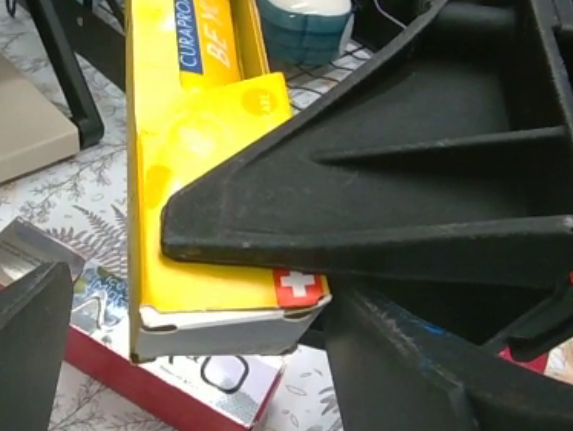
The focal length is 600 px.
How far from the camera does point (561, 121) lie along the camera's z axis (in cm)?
12.3

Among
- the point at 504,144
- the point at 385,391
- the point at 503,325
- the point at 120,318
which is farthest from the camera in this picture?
the point at 120,318

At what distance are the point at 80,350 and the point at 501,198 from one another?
0.871 feet

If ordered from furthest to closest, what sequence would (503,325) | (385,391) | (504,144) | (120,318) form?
1. (120,318)
2. (503,325)
3. (504,144)
4. (385,391)

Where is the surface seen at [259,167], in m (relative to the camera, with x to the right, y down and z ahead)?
(-0.006, -0.010, 0.124)

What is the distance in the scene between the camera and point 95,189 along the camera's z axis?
0.45 meters

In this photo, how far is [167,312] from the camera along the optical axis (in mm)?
113

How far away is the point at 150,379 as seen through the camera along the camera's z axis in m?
0.31

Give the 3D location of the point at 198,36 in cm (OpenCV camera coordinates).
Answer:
(-2.3, -4.7, 15.6)

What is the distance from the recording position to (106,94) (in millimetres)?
529

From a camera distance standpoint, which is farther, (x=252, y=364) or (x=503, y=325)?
(x=252, y=364)

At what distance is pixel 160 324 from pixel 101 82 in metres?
0.48

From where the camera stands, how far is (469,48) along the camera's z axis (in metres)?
0.15

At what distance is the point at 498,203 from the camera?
12.8 centimetres

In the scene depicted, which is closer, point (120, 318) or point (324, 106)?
point (324, 106)

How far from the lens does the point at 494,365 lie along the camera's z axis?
9.1 centimetres

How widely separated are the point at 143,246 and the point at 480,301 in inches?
3.41

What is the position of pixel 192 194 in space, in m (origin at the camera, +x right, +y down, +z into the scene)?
(-0.019, -0.004, 0.120)

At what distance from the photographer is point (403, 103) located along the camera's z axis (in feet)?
0.46

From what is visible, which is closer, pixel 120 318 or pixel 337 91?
pixel 337 91

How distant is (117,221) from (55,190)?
5.5cm

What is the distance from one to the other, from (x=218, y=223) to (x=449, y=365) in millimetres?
49
